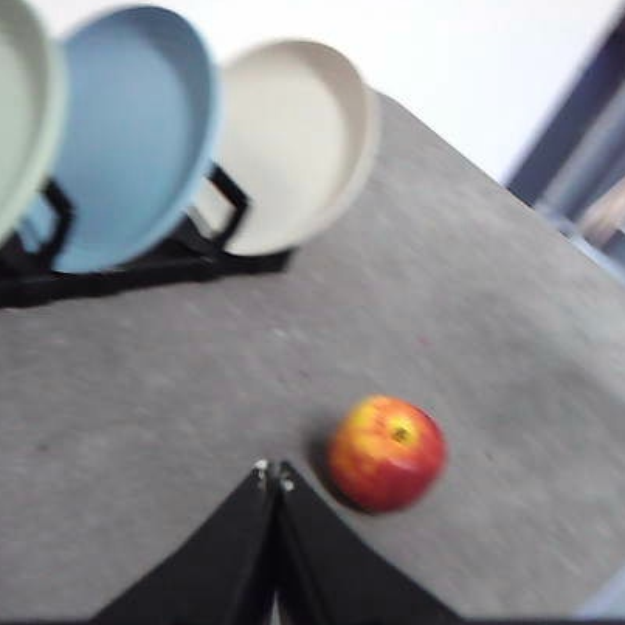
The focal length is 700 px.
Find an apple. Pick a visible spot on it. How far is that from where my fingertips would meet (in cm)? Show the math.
Where the fingertips would meet: at (273, 486), depth ~ 13.3 cm
Apple: at (386, 453), depth ~ 44.5 cm
Ahead = object depth - fingertip depth = 44.5 - 13.3 = 31.2 cm
Right of the fingertips ~ 7.2 cm
Down from the fingertips ~ 4.3 cm
Straight-line distance = sqrt(ahead**2 + right**2 + down**2) = sqrt(31.2**2 + 7.2**2 + 4.3**2) = 32.3 cm
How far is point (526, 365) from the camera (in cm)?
71.5
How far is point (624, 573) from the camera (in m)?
0.541
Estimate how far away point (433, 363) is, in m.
0.650
